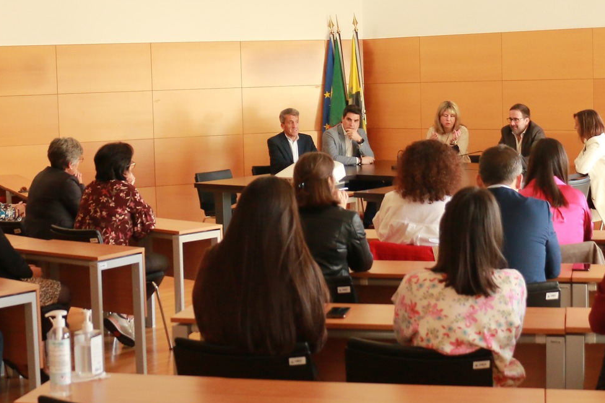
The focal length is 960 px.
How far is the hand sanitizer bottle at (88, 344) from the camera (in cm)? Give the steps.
Edges: (86, 309), (89, 378)
True size: about 21.6 cm
Size in the image = sqrt((89 - 86)^2 + (378 - 309)^2) = 69 px
Distance = focal length * true size / size in the image = 960 * 21.6 / 69 = 300.5 cm
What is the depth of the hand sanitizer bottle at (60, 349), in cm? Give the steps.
Edges: (57, 310), (60, 385)
True size: about 22.6 cm
Size in the image = sqrt((60 - 57)^2 + (385 - 310)^2) = 75 px
Distance = focal length * true size / size in the image = 960 * 22.6 / 75 = 289.3 cm
